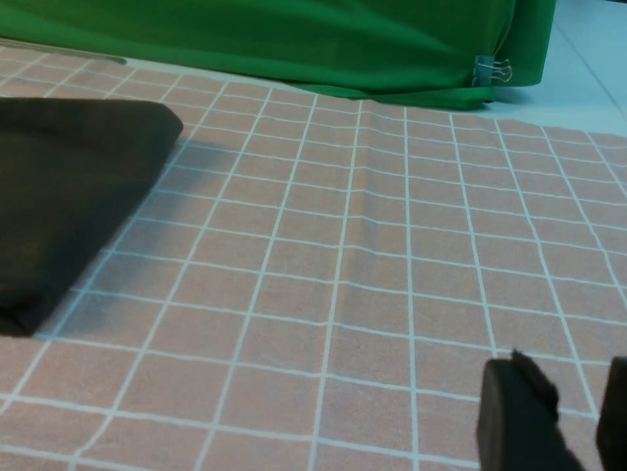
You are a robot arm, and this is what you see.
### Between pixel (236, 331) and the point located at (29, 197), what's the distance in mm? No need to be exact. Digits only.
166

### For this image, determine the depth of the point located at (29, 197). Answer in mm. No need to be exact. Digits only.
390

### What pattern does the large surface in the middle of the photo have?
It has a grid of pale lines forming squares.

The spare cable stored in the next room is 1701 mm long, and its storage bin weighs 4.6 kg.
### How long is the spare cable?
1701 mm

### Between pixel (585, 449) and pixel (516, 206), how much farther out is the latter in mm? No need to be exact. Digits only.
197

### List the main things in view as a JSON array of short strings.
["green cloth", "binder clip", "dark item on the left", "pinkish-brown surface covering", "black gripper fingers"]

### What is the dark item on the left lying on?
The pinkish-brown surface covering

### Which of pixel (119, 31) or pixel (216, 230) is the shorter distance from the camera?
pixel (216, 230)

